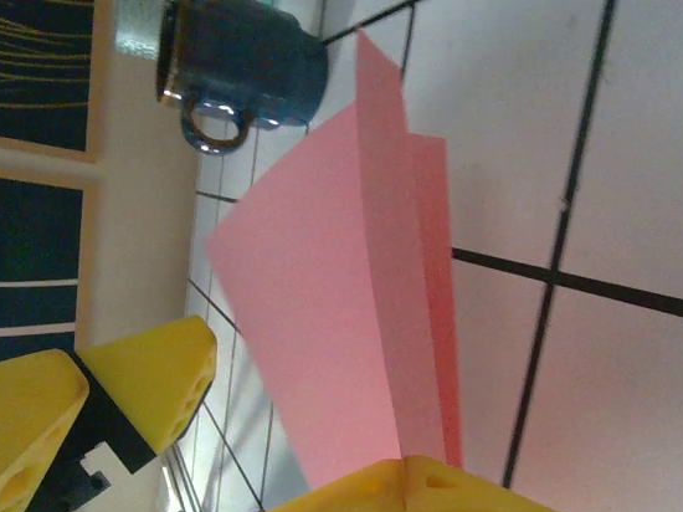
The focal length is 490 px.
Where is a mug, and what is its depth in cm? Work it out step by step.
Pixel: (239, 62)
Edge pixels: (157, 77), (327, 77)
Apparent size = 327 - 157 = 170 px
True size ~ 9.2 cm
Depth = focal length * true size / apparent size = 490 * 9.2 / 170 = 26.5 cm
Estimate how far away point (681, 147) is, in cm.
11.3
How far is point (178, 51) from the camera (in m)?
0.225
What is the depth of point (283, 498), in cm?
30.6
